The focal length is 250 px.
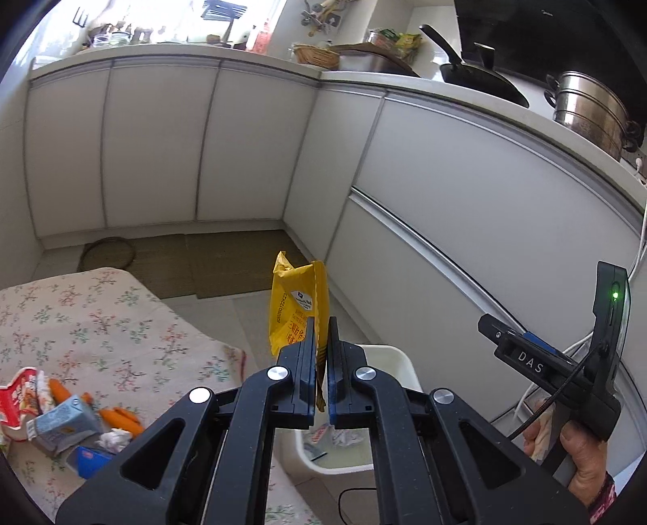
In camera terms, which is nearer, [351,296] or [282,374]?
[282,374]

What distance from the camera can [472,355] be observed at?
44.3 centimetres

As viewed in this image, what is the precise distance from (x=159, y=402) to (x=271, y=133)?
0.92 meters

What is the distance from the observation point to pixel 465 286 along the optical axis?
1.506 feet

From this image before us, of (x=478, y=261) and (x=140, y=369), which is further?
(x=478, y=261)

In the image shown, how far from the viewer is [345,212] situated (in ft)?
2.49

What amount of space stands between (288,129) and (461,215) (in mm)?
733

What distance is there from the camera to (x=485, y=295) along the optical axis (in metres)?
0.42

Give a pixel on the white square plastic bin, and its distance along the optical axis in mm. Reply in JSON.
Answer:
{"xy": [388, 355], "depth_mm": 437}

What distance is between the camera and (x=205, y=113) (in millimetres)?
673

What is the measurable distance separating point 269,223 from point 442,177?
83.2 cm

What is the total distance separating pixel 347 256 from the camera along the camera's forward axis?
2.542 ft

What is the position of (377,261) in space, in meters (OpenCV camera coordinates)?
(0.146, -0.008, 0.670)

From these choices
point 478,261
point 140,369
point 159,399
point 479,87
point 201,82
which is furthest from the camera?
point 201,82

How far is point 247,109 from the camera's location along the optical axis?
29.19 inches

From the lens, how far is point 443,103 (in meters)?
0.43

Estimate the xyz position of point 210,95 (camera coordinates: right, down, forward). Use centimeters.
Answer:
(-38.4, -57.7, 63.9)

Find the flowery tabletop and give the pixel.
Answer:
(101, 323)

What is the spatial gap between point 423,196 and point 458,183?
0.10m

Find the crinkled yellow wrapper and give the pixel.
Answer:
(297, 303)
